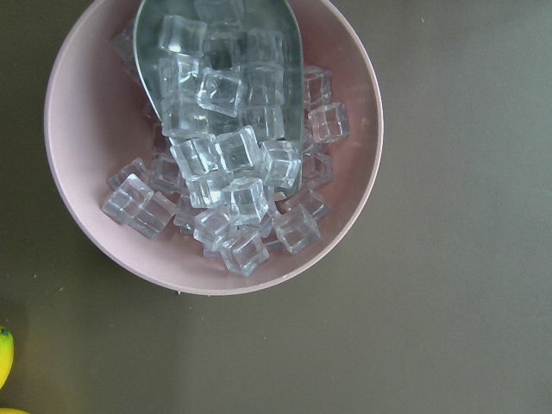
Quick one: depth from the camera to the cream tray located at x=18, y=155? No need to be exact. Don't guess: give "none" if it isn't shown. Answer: none
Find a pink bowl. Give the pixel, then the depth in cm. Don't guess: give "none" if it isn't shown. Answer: x=78, y=130, 26 cm
